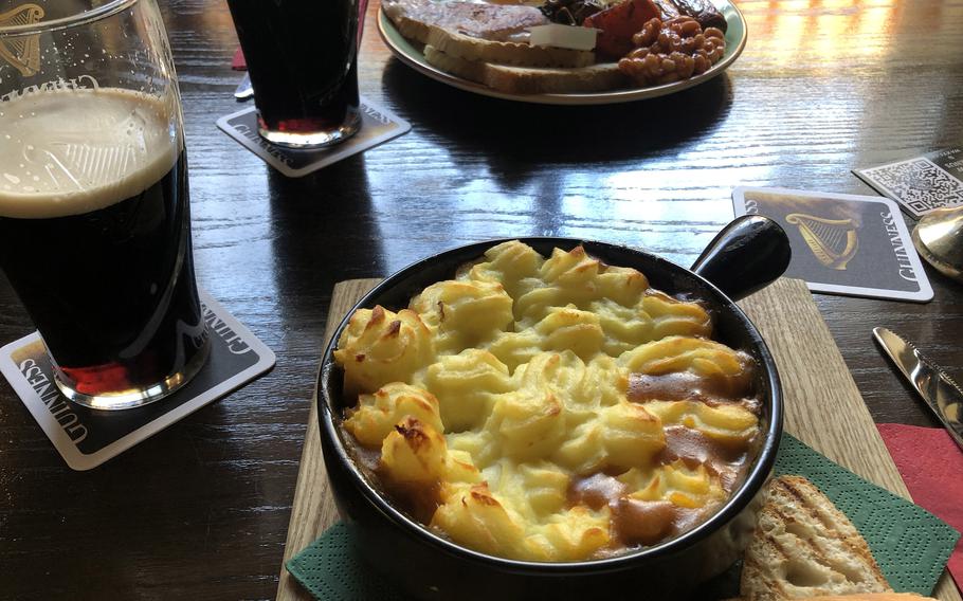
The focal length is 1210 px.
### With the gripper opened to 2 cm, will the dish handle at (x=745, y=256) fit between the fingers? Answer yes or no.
no

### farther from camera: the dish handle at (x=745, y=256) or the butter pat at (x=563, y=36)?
the butter pat

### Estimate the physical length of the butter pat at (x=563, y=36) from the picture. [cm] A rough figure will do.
4 cm

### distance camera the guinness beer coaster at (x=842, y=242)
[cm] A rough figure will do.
69 cm

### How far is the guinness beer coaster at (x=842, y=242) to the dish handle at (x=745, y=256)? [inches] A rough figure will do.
6 in

